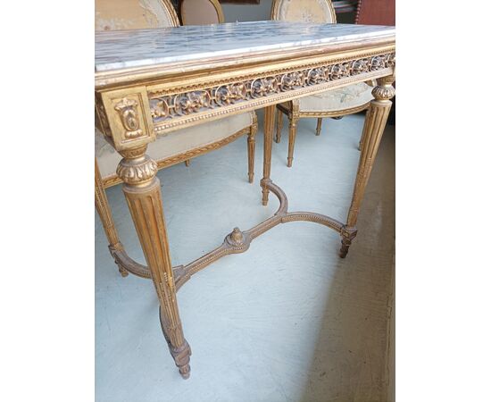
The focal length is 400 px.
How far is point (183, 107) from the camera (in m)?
0.833
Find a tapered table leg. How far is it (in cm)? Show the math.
Position in the image: (154, 245)
Edge pixels: (133, 150), (185, 377)
Size in the image = sqrt((185 - 133)^2 + (377 - 150)^2) = 233 px
Actual size: about 54.2 cm
Depth = focal length * actual size / size in the image = 400 * 54.2 / 233 = 93.0 cm
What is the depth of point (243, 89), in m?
0.908
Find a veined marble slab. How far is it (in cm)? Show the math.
Position in the image: (219, 42)
Edge pixels: (95, 50), (393, 29)
Size in the image = sqrt((393 - 95)^2 + (50 - 29)^2) = 299 px
Actual size: about 74.5 cm
Depth = focal length * actual size / size in the image = 400 * 74.5 / 299 = 99.7 cm
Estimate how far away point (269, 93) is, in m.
0.958
